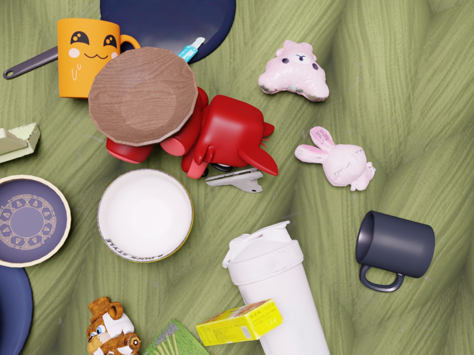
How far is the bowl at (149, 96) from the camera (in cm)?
48.7
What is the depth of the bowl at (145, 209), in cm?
58.5
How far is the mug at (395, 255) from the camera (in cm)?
59.2
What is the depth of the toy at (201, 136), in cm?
57.0
